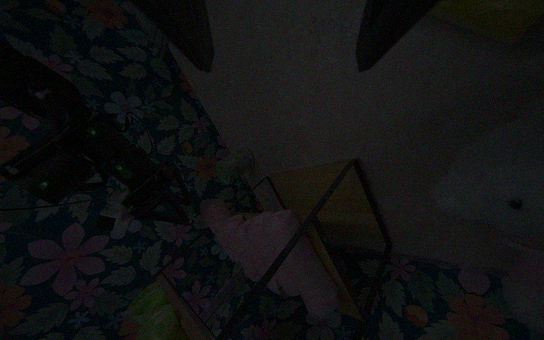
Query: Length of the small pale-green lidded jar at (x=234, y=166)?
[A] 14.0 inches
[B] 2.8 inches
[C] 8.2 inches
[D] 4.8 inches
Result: D
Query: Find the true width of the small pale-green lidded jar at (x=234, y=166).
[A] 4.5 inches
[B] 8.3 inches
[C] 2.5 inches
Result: C
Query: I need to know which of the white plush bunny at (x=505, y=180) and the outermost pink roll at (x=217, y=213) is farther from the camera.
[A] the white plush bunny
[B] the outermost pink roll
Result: B
